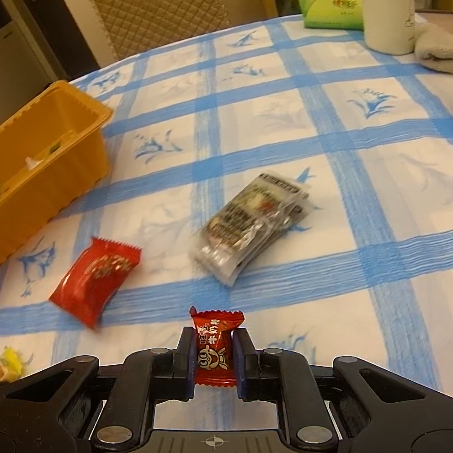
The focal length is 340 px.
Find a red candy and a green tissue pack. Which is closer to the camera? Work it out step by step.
Red candy: at (101, 269), depth: about 22.1 cm
Green tissue pack: at (330, 0), depth: about 36.1 cm
Depths: 22.1 < 36.1
Closer: red candy
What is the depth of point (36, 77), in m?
2.465
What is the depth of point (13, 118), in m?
0.371
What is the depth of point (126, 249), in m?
0.234
